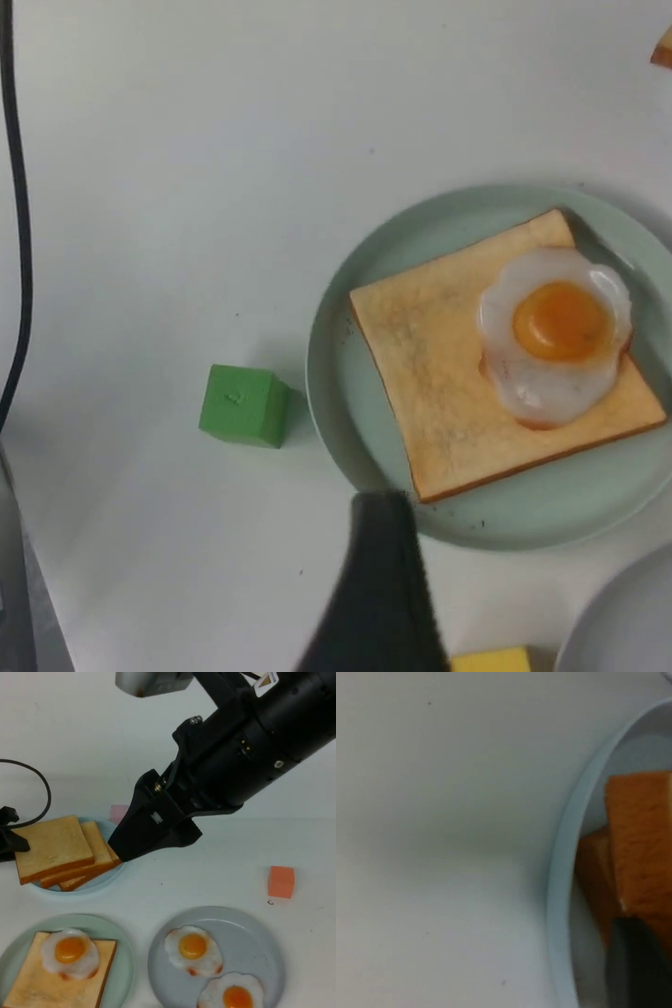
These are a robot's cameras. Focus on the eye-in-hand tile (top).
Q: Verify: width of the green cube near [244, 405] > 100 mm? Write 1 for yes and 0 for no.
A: 0
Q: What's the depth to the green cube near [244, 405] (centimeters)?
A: 42.5 cm.
